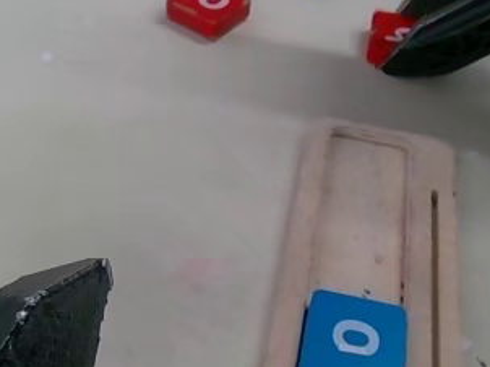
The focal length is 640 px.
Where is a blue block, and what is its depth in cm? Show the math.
Position in the image: (356, 338)
Edge pixels: (303, 336), (405, 357)
Span in the image = sqrt((405 - 303)^2 + (357 - 336)^2) = 104 px
Actual span: about 2.9 cm
Distance from the camera = focal length * actual span / span in the image = 640 * 2.9 / 104 = 17.8 cm
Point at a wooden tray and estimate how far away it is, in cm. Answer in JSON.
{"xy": [370, 233], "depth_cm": 21.5}
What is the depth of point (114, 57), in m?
0.256
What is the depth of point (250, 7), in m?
0.298
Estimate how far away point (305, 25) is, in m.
0.295
